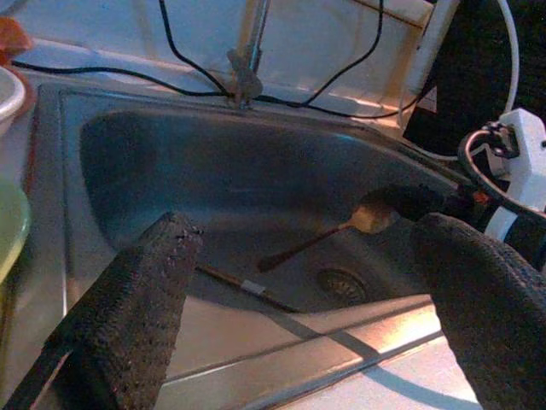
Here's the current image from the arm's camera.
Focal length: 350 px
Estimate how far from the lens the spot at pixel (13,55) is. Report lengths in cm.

31.0 centimeters

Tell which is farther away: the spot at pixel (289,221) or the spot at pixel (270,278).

the spot at pixel (289,221)

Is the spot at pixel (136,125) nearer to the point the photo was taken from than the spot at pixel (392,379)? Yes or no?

no

